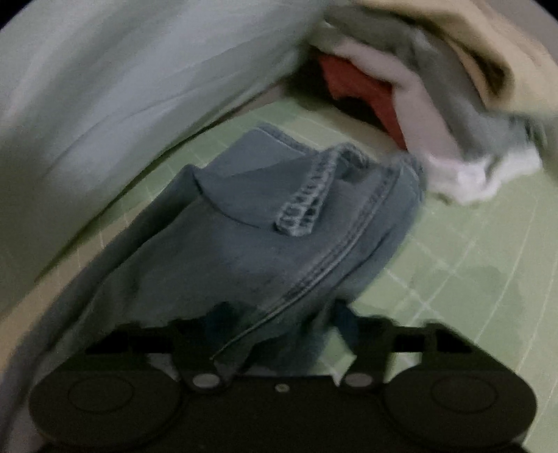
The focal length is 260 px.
Find the distance between the spot at pixel (x=70, y=169) and the camera. Use a full sentence.
The spot at pixel (x=70, y=169) lies at roughly 19.2 centimeters from the camera.

What distance is the spot at pixel (x=484, y=197) from the camera at? Use a full sentence.
The camera's distance to the spot at pixel (x=484, y=197) comes out to 19.8 centimeters.

Which is at less depth: the spot at pixel (x=457, y=85) or the spot at pixel (x=291, y=397)? Use a full sentence.
When the spot at pixel (x=457, y=85) and the spot at pixel (x=291, y=397) are compared by distance to the camera, the closer is the spot at pixel (x=291, y=397).

Guess how far the spot at pixel (x=443, y=205) is from the lens. Use a full sentence.
Along the camera's viewing axis, the spot at pixel (x=443, y=205) is 20.0 centimeters out.

Given the spot at pixel (x=174, y=112) and the spot at pixel (x=319, y=137), return the one farther from the camera. Use a full sentence.
Between the spot at pixel (x=319, y=137) and the spot at pixel (x=174, y=112), the one that lies farther from the camera is the spot at pixel (x=319, y=137).

Distance of the spot at pixel (x=70, y=169) relative to the spot at pixel (x=484, y=197)? Reply in plain English.
Straight-line distance, the spot at pixel (x=484, y=197) to the spot at pixel (x=70, y=169): 41.9 centimeters.

If you measured straight from the spot at pixel (x=174, y=112) to the spot at pixel (x=443, y=205) with a ruler, what would you get? Use a full sentence.
Between the spot at pixel (x=174, y=112) and the spot at pixel (x=443, y=205), the distance is 28.7 centimeters.

